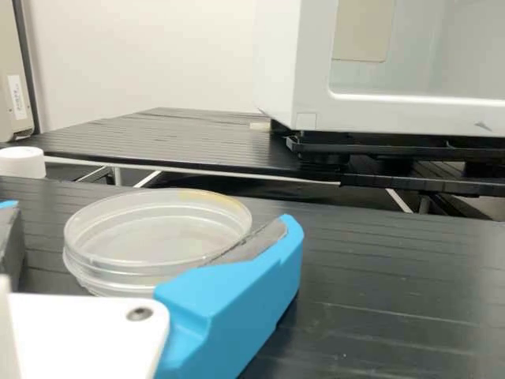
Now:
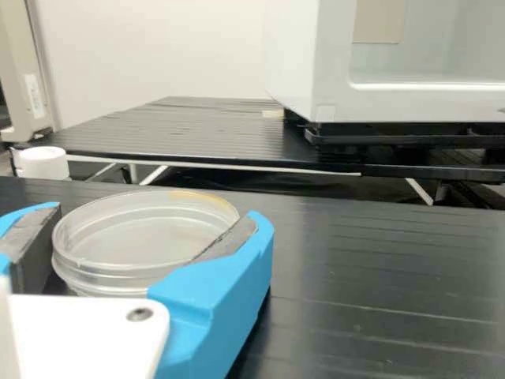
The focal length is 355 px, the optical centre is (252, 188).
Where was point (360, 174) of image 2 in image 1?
[339, 183]
